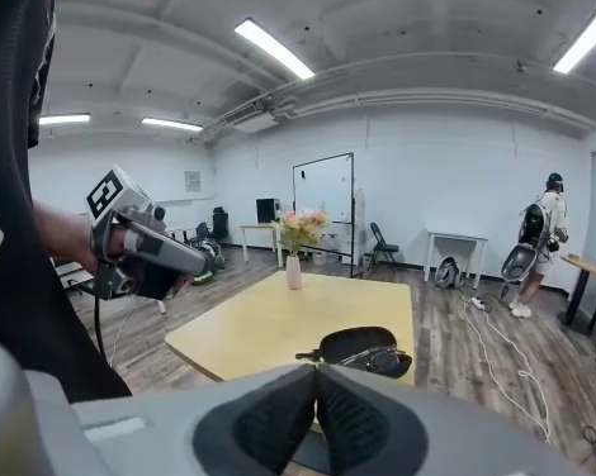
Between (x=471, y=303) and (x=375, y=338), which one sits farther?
(x=471, y=303)

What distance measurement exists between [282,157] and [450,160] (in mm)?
3437

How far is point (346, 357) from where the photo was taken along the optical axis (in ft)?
1.07

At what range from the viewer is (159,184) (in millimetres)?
4537

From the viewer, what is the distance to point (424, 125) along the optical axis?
2.71 m

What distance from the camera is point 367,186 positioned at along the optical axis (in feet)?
11.17

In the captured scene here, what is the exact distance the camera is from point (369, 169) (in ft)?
10.98

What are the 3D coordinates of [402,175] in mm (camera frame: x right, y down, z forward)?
(1777, -1144, 3022)

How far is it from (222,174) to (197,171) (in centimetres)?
76.5

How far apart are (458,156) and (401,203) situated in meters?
1.26

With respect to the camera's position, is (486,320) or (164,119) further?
(164,119)

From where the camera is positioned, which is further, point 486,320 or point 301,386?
point 486,320

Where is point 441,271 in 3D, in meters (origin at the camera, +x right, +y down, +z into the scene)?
(2.067, 0.423, 2.277)

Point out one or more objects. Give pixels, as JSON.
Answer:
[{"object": "glasses", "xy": [383, 358]}]

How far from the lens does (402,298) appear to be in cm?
58.6

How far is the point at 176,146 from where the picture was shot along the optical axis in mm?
4872

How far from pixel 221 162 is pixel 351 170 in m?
4.75

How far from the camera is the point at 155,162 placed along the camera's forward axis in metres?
4.41
